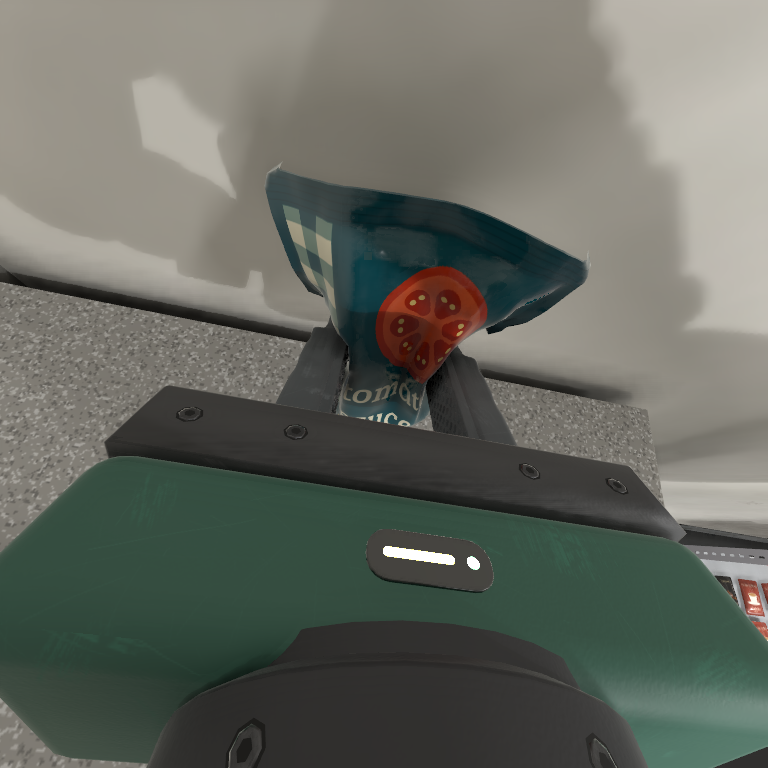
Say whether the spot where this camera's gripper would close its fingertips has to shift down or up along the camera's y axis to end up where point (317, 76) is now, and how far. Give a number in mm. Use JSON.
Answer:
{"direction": "up", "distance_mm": 102}

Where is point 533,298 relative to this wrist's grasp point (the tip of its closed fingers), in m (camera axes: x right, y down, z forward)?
(0.048, -0.003, -0.067)

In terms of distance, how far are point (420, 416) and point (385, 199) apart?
0.10 m

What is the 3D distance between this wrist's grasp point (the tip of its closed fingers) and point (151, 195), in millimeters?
174

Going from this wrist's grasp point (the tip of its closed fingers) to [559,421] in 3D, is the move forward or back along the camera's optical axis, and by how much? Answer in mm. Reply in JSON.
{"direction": "forward", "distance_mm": 138}

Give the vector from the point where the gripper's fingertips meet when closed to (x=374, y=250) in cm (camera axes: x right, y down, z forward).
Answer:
(-0.6, -1.3, -8.3)

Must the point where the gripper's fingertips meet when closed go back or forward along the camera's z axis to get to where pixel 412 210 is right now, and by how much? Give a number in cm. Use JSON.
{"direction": "back", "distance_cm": 8.9}

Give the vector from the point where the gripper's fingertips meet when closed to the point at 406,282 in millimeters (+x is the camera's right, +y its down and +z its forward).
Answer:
(4, -6, -75)

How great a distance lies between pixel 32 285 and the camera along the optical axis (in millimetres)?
327

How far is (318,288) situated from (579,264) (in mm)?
89

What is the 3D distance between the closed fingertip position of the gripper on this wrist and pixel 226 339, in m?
0.19

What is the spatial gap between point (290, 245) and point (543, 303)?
0.09 m

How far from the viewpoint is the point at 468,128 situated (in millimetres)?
152

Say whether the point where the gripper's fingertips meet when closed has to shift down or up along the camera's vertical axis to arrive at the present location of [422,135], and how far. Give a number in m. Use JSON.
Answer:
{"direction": "up", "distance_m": 0.088}

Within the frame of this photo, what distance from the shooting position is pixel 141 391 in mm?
274

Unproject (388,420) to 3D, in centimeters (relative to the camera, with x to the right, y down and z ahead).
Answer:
(0.2, 1.9, 17.3)

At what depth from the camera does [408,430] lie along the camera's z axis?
0.08m

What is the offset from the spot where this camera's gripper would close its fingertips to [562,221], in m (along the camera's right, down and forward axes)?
(0.095, -0.063, 0.003)

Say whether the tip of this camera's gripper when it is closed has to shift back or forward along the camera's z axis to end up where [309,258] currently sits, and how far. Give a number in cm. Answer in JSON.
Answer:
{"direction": "back", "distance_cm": 6.6}

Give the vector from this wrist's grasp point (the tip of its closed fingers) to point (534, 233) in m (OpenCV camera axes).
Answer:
(0.084, -0.060, 0.012)
